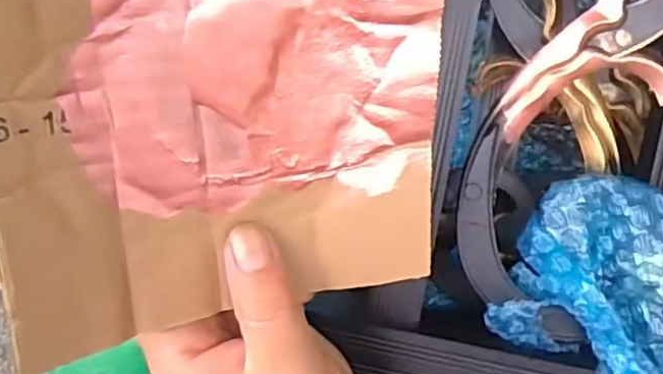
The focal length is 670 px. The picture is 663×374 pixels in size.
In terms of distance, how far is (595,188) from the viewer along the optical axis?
294 mm

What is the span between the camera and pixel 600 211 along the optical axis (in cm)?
29.5

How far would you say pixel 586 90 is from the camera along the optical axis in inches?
12.98

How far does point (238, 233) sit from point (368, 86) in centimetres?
7.0

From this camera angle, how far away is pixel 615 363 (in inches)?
11.11

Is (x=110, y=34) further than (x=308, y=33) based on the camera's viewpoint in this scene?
No

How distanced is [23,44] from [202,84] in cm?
5.4

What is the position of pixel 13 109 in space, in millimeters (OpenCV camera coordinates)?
(-93, -23, 199)

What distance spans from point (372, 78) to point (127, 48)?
8.5 cm

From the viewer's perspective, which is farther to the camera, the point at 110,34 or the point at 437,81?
the point at 437,81

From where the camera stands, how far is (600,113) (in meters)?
0.332

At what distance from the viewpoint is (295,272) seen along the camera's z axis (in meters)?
0.250

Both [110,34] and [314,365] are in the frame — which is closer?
[110,34]

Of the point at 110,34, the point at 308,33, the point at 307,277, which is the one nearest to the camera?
the point at 110,34

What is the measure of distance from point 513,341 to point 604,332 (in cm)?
3.8

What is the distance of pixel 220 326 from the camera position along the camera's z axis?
25.1cm

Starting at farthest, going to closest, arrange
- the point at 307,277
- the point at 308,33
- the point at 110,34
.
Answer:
the point at 307,277 → the point at 308,33 → the point at 110,34

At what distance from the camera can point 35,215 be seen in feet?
0.668

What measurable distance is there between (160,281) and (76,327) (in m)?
0.029

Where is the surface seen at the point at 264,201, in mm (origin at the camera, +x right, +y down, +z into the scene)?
(-24, 5, 241)

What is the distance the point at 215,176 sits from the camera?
235mm

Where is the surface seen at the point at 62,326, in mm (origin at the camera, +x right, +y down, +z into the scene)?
(-86, 44, 223)
